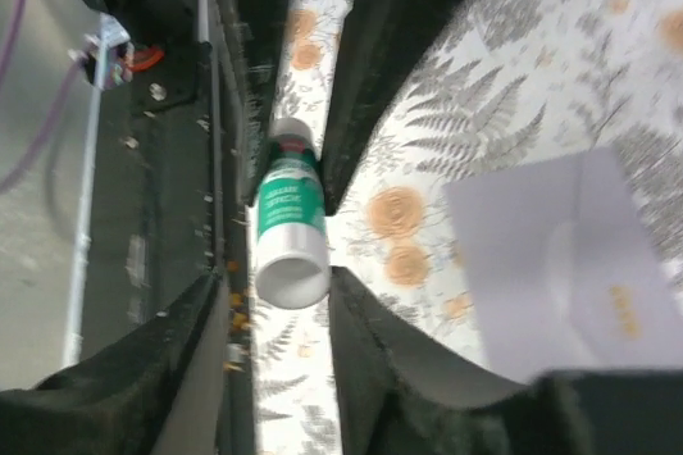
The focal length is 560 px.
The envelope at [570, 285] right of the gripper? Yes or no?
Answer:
Yes.
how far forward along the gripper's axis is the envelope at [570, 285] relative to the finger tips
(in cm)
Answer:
9.9 cm.
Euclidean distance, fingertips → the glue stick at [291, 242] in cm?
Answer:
1.8 cm.
